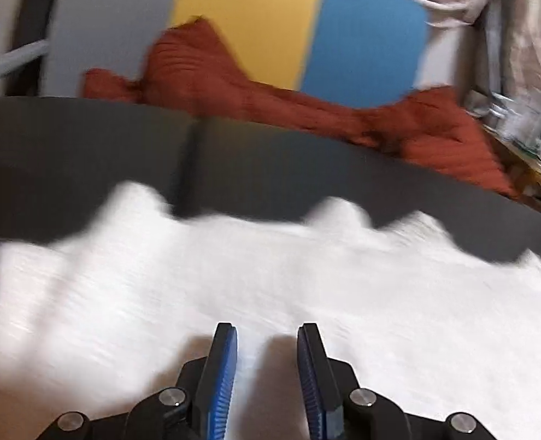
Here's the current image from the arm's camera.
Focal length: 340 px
Where along the depth axis is the rust-red garment seen at (410, 124), counting from the camera? Measure in meters. Return JSON.
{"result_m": 0.469}
Can you tell how far the surface at (468, 109) is from the camera? Measure in meters. Return JSON.
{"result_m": 1.203}
which one is more distant the surface at (53, 388) or the surface at (60, 163)
Return JSON.
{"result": "surface at (60, 163)"}
